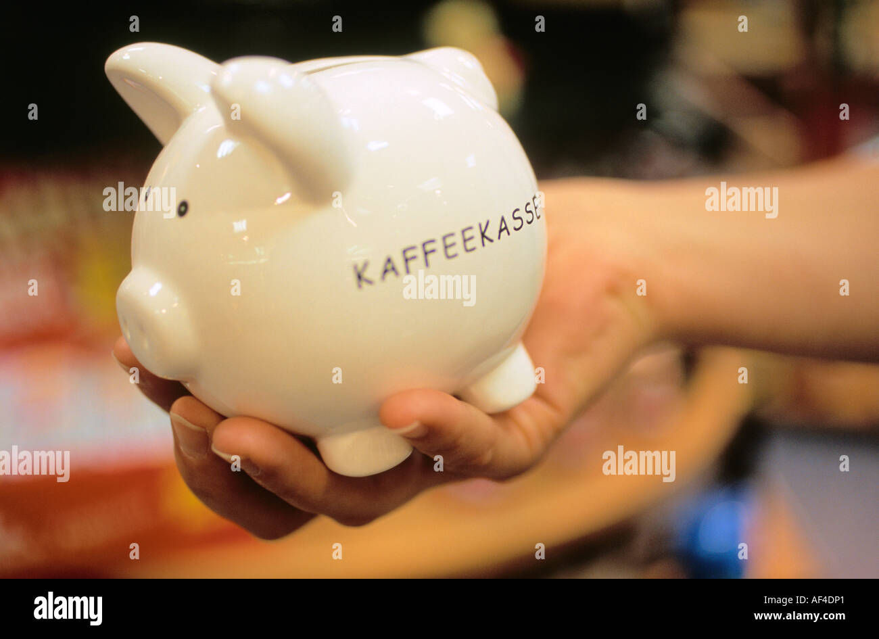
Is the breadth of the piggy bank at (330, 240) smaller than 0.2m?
yes
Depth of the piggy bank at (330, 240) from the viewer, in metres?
0.321m
